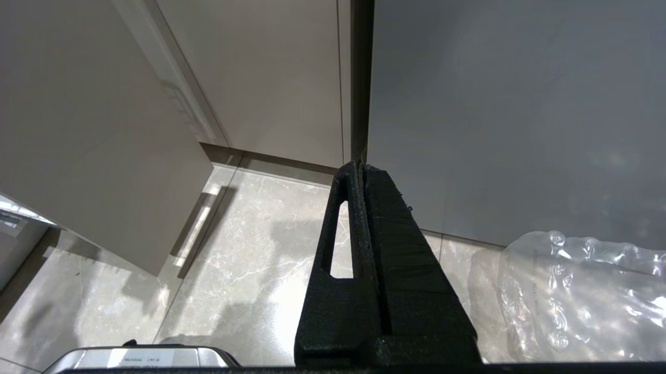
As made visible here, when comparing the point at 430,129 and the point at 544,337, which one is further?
the point at 544,337

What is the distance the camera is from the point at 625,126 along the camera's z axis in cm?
43.5

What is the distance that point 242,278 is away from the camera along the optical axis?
32.87 inches

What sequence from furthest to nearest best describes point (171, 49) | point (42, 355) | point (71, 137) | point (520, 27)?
point (42, 355), point (171, 49), point (71, 137), point (520, 27)

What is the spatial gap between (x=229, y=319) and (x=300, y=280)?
189mm

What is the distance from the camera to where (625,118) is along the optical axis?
426 mm

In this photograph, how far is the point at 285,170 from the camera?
98.9 centimetres

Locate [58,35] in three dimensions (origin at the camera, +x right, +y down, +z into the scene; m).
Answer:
(-0.359, -0.200, 0.430)

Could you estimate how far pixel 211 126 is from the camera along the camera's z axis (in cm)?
82.6

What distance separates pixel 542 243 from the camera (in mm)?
734

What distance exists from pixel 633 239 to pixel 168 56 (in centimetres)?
97.5

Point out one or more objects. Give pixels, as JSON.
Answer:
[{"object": "clear plastic bag", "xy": [582, 295]}]

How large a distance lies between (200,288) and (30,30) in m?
0.614

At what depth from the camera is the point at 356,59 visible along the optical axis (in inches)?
22.42

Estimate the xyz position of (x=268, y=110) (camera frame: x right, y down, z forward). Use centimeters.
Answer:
(-14.2, -16.9, 72.3)

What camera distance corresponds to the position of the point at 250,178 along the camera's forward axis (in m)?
0.981

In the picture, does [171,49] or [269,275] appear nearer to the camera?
[171,49]

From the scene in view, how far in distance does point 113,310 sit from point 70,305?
4.60 inches
